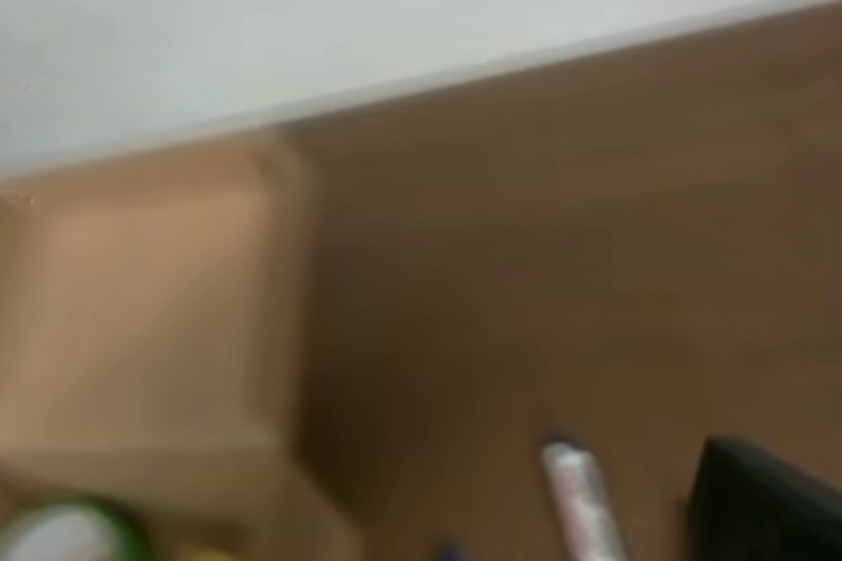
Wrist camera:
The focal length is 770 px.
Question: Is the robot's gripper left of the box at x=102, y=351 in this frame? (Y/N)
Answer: N

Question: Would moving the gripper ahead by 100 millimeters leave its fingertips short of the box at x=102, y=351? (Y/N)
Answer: Y

